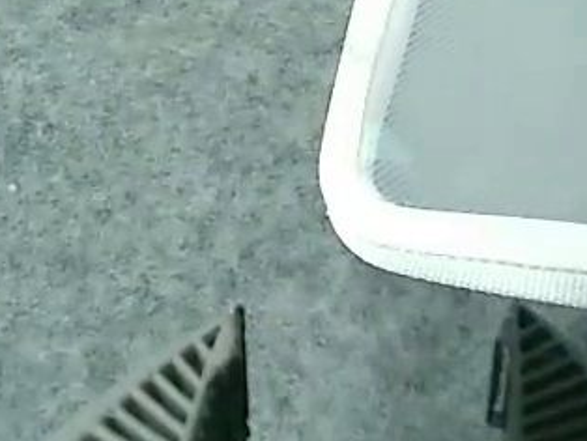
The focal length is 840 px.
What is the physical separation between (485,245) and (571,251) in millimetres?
17

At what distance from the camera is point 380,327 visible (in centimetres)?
19.1

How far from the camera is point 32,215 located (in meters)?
0.214

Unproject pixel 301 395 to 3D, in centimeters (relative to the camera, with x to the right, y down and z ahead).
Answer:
(0.2, 3.9, 18.9)

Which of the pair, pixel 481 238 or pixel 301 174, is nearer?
pixel 481 238

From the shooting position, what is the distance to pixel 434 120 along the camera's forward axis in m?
0.197

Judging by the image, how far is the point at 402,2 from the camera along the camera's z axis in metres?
0.201

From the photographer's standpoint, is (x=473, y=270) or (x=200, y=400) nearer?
(x=200, y=400)

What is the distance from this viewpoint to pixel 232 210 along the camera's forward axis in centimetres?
20.6

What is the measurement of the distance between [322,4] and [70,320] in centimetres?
10.2

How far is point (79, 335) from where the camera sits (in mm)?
202

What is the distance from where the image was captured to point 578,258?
149 millimetres

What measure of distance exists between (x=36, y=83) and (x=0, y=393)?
0.265ft

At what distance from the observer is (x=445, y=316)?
0.625 feet

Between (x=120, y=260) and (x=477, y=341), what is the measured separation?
3.43 inches

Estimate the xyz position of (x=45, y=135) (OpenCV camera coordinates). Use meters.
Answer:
(-0.064, -0.022, 0.221)

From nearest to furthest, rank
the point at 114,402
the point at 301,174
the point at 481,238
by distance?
the point at 114,402
the point at 481,238
the point at 301,174

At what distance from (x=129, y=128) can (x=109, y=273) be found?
0.038 metres

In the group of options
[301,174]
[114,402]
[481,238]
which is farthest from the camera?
[301,174]

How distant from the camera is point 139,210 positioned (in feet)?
0.690

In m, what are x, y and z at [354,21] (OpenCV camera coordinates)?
(0.014, -0.047, 0.199)

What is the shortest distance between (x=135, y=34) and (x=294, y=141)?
54 millimetres

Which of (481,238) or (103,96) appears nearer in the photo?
(481,238)
